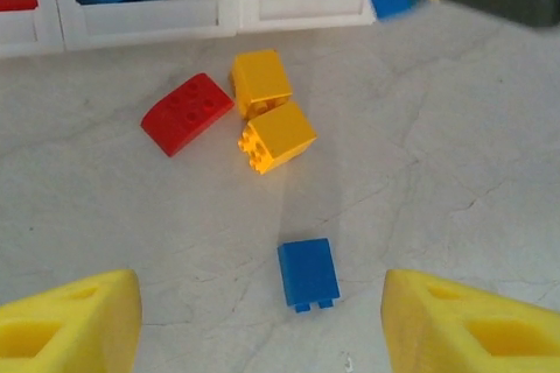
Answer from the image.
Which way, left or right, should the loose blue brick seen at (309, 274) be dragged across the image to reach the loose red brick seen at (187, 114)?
left

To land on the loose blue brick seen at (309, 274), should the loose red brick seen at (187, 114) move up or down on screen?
down

